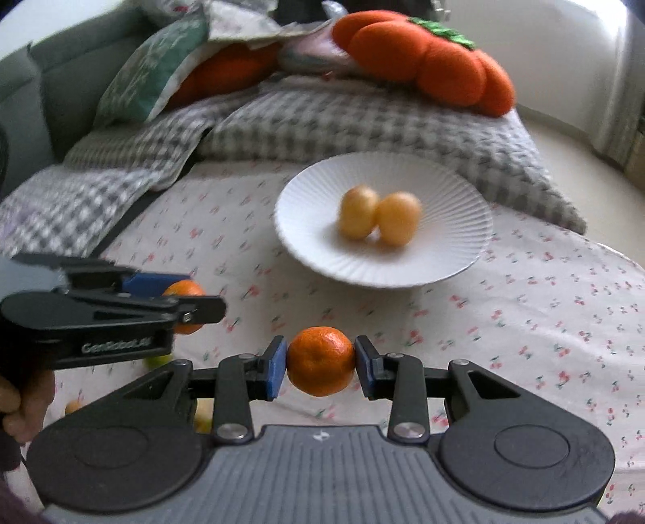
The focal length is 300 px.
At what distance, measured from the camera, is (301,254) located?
24.5 centimetres

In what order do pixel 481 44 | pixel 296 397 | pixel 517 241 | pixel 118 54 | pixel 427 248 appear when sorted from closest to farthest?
pixel 296 397 → pixel 427 248 → pixel 517 241 → pixel 118 54 → pixel 481 44

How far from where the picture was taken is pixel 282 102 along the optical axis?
436mm

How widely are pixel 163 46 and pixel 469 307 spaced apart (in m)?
0.676

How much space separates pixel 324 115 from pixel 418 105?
15.7cm

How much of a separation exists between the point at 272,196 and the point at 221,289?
0.150 m

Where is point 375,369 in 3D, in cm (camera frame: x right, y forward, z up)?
(1.9, 10.1, -3.4)

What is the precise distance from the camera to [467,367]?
0.084 metres

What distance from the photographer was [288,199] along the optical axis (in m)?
0.303

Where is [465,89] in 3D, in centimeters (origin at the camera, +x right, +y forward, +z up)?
(22.5, 36.0, 28.6)

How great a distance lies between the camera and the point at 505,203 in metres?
0.334

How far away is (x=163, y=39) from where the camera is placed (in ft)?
1.340

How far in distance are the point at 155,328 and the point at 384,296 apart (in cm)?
19.5

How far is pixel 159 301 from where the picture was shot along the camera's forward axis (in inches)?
5.63

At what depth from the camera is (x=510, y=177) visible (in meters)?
0.320

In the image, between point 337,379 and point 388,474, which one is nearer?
point 388,474

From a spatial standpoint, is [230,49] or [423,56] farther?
[230,49]

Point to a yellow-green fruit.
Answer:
[159, 359]
